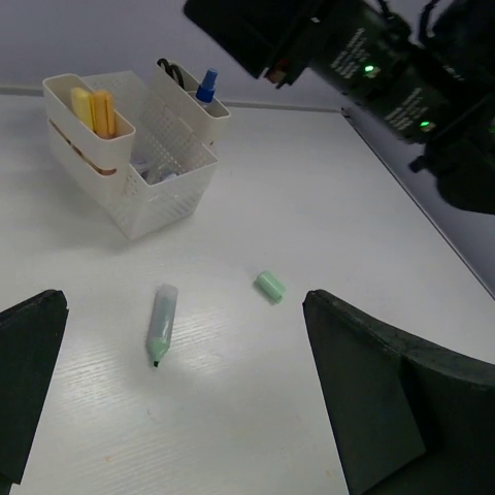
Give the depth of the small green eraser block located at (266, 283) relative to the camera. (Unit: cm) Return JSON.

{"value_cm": 53.9}

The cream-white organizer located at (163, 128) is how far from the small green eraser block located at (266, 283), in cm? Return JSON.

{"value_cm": 25.6}

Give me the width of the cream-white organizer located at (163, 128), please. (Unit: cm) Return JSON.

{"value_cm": 19.3}

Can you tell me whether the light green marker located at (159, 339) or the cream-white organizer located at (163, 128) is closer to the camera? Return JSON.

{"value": "light green marker"}

